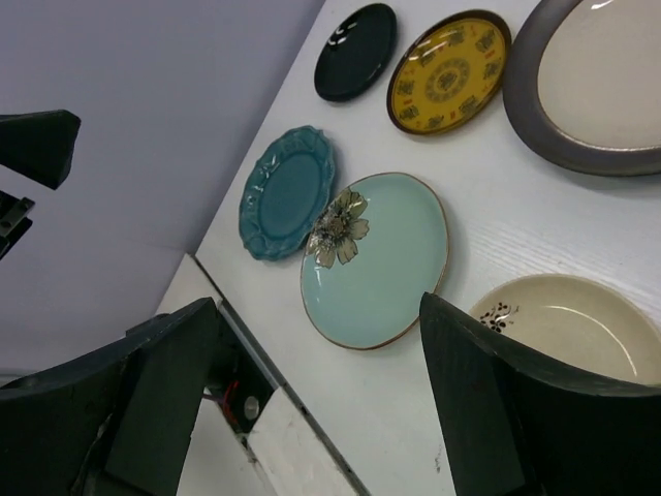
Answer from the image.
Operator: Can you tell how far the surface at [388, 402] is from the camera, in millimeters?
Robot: 397 mm from the camera.
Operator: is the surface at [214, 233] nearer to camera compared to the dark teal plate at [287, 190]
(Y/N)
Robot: N
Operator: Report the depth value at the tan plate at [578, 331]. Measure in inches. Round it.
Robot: 12 in or so.
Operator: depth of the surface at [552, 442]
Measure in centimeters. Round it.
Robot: Looks like 6 cm.
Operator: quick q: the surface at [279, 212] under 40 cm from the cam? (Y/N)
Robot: N
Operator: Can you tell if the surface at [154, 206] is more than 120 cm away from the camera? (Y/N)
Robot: N
